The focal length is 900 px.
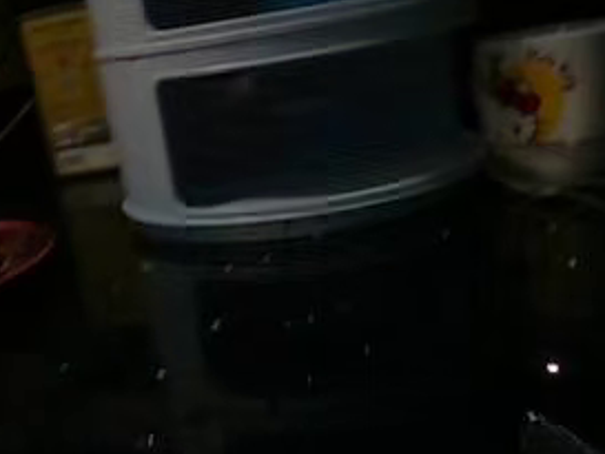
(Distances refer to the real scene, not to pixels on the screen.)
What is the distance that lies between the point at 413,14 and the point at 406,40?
0.044 ft

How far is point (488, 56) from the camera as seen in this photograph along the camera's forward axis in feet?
1.775

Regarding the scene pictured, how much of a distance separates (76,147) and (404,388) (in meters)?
0.566

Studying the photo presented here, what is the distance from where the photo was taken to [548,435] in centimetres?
10.7

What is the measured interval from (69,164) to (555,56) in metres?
0.448

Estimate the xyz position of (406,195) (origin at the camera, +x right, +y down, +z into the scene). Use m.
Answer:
(0.055, -0.016, 0.508)

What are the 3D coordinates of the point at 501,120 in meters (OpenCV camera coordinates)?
(0.113, -0.060, 0.544)

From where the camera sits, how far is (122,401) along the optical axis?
310 mm

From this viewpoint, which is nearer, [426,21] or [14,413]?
[14,413]

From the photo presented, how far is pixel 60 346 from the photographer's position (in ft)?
1.228

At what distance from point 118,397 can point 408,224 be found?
0.229 m

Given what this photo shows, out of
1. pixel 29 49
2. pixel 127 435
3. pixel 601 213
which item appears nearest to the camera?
pixel 127 435

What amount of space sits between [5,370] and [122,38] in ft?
0.745

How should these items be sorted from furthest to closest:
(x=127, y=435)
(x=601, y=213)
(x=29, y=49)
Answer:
(x=29, y=49) → (x=601, y=213) → (x=127, y=435)

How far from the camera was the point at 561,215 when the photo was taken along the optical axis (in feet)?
1.546

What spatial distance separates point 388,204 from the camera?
1.661 feet

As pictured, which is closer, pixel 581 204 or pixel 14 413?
pixel 14 413

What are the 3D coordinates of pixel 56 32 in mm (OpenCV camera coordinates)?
(-215, -170, 776)

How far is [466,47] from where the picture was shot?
55.2 centimetres

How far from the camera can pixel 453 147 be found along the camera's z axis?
21.51 inches

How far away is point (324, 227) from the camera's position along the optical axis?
0.504 metres

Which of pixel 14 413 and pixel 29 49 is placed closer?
pixel 14 413

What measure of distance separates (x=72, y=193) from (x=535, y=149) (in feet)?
1.246
